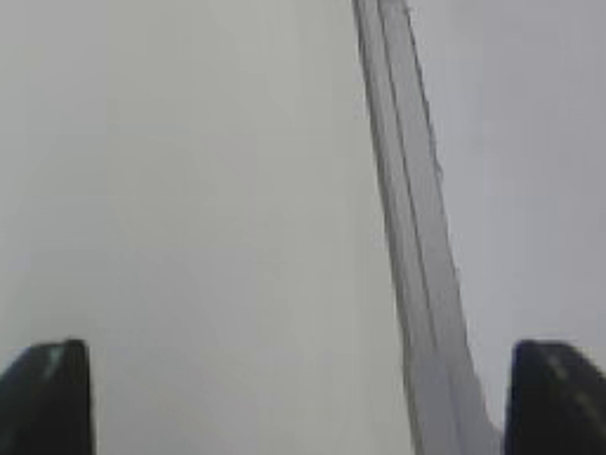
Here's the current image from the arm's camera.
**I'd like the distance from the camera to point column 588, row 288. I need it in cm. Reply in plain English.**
The distance from the camera to point column 588, row 288 is 37.3 cm.

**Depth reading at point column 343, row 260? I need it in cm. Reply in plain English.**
Along the camera's viewing axis, point column 343, row 260 is 38.2 cm out.

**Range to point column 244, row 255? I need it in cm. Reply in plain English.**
Measured from the camera, point column 244, row 255 is 38.4 cm away.

